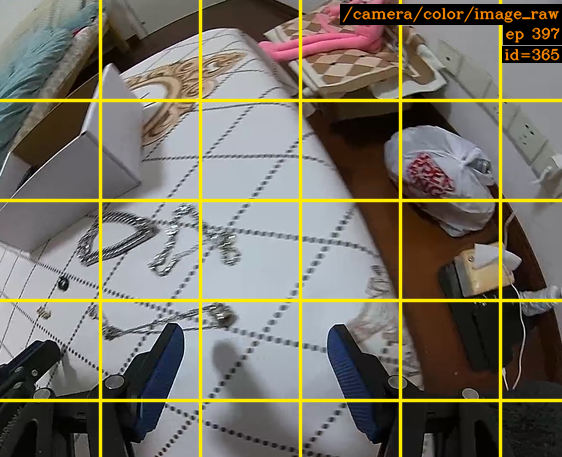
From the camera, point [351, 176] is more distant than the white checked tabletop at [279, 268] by 0.532 m.
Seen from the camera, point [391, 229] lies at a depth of 0.601 m.
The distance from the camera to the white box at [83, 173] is 0.161 m.
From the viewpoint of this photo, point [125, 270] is 0.166 m away.
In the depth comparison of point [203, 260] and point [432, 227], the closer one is point [203, 260].
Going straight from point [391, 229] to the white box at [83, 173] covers 0.605 m.
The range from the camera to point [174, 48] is 0.319 m.
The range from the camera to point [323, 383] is 0.118 m.
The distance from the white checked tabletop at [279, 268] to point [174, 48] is 0.381 m.
